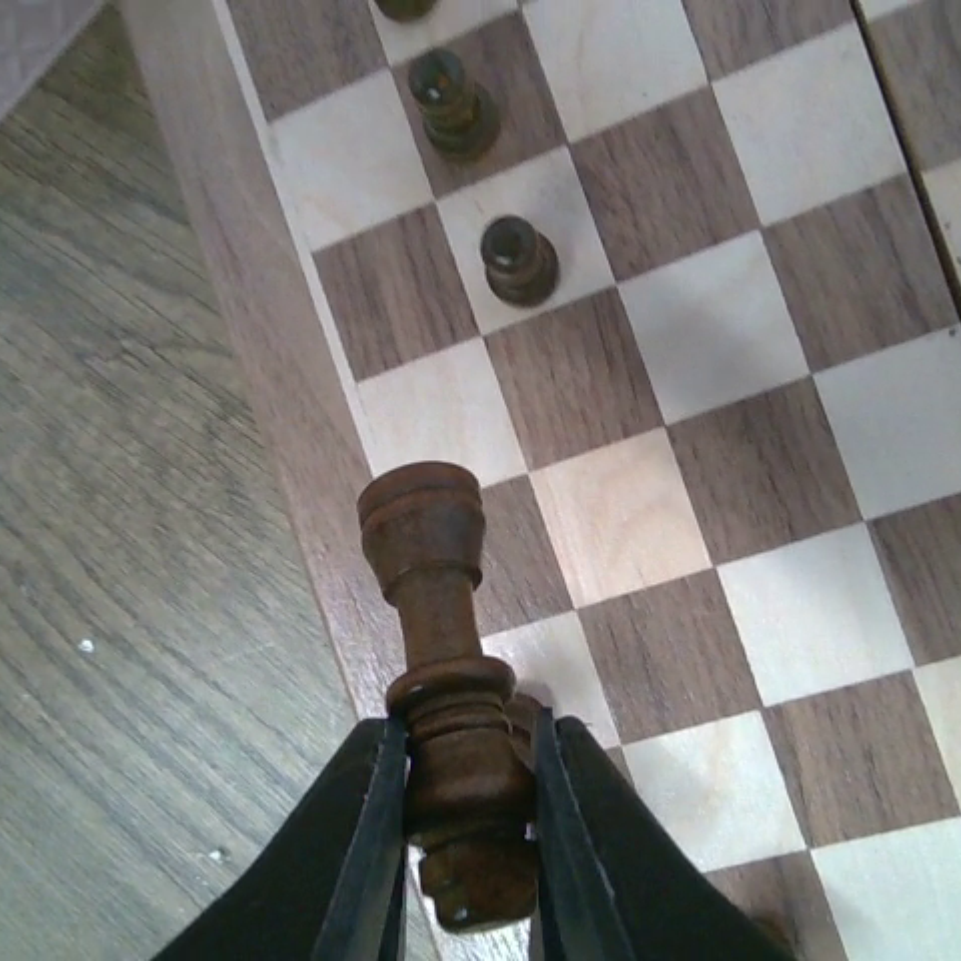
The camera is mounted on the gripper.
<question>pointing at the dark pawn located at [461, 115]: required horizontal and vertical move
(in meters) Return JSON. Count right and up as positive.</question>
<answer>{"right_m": -0.002, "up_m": 0.072}</answer>
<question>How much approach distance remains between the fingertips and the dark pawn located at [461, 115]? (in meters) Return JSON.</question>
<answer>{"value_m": 0.092}</answer>
